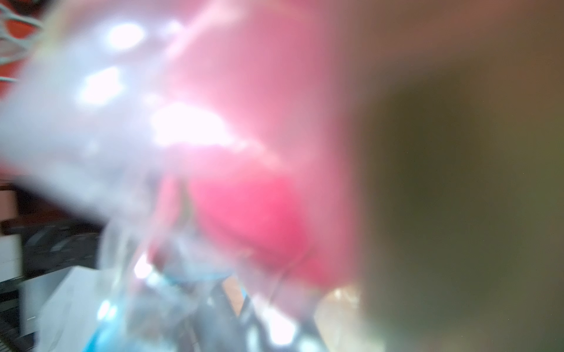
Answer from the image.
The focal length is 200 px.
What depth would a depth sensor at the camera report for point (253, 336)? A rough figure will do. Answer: Somewhere near 0.06 metres.
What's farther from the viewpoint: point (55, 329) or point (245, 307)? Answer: I think point (55, 329).
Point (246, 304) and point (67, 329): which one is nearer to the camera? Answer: Going with point (246, 304).
